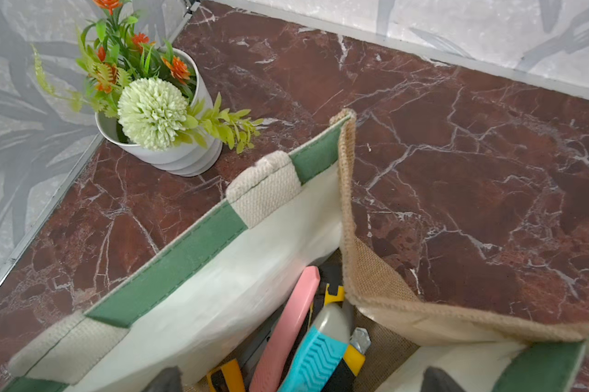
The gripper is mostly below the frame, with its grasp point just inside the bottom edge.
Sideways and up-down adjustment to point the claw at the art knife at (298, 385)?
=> left: 0.1 inches, down: 5.1 inches
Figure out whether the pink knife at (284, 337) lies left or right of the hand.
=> left
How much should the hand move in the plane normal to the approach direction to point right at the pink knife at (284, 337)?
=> left: 0.7 inches, down: 6.5 inches
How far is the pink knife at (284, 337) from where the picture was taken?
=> 12.4 inches
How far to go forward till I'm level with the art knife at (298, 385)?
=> 3.5 inches
